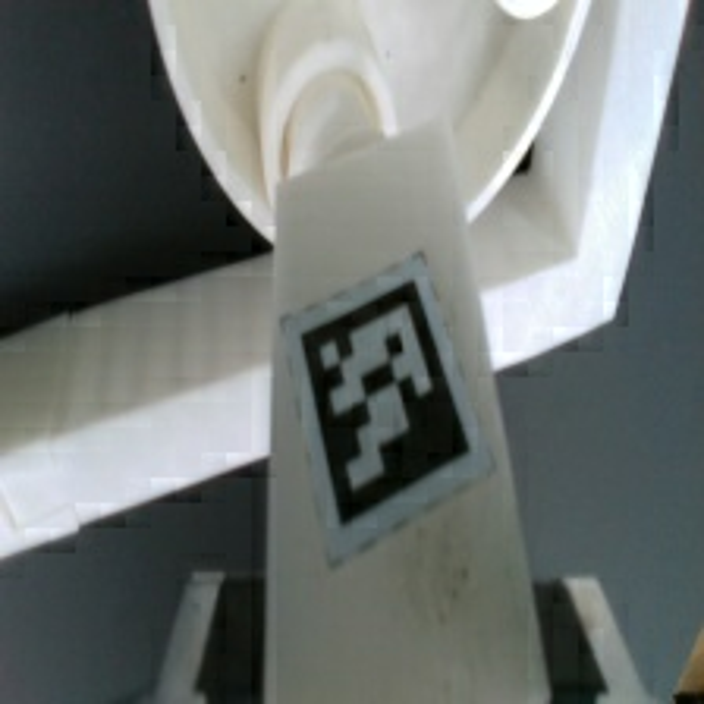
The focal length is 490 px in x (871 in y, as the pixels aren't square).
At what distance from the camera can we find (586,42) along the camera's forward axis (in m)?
0.14

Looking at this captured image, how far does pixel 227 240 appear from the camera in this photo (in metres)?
0.15

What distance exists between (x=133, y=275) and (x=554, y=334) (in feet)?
0.43

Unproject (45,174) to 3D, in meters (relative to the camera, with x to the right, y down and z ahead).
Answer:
(-0.083, -0.026, 0.133)

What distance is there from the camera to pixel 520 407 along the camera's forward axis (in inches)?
8.69

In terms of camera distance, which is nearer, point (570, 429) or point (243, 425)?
point (243, 425)

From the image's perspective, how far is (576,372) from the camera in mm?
222

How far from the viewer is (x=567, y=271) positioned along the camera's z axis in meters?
0.15

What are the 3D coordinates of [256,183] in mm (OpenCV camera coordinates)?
(-22, -20, 108)

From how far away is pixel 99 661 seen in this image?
0.697 ft

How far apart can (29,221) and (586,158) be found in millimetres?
156

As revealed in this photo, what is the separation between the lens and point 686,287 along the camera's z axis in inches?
8.61

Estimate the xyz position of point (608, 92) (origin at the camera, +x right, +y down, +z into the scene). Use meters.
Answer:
(0.067, -0.038, 0.132)

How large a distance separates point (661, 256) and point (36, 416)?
0.23 m

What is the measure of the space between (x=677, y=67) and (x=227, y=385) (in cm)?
16.3

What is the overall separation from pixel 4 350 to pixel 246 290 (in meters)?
0.07

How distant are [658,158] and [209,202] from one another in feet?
0.53

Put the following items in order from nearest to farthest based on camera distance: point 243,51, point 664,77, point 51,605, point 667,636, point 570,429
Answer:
point 243,51 → point 664,77 → point 51,605 → point 570,429 → point 667,636

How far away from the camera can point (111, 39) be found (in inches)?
4.94

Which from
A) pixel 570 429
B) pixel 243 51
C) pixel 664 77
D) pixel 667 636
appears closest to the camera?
pixel 243 51

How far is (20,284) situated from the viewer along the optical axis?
0.14m

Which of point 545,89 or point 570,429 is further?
point 570,429

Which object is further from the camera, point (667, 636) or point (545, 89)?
point (667, 636)
